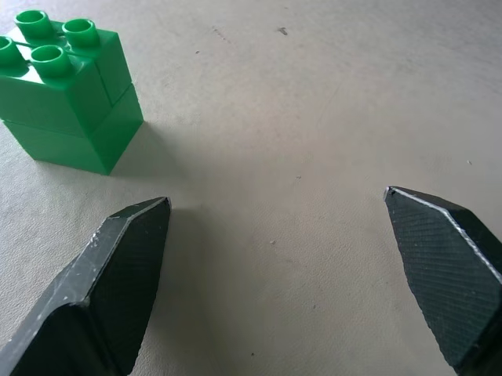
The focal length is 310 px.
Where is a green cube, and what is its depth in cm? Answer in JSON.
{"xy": [63, 89], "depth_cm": 8.5}
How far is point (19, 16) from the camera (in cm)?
9.2
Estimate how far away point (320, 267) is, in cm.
9.7
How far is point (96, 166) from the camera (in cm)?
10.9
